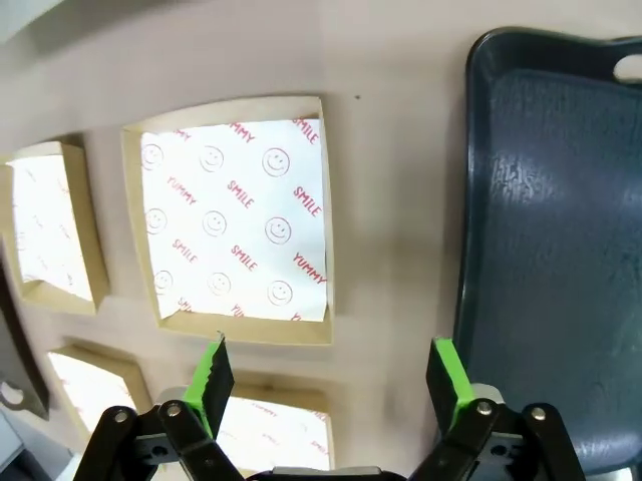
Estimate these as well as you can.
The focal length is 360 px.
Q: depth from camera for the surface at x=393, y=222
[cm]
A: The depth is 21.7 centimetres.
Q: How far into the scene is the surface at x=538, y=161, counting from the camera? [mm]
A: Estimated at 182 millimetres.
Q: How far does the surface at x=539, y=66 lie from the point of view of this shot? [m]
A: Estimated at 0.161 metres.
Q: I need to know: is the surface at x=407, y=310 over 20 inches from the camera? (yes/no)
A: no
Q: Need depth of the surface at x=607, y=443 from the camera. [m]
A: That's 0.233 metres.
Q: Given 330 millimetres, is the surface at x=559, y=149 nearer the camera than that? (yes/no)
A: yes
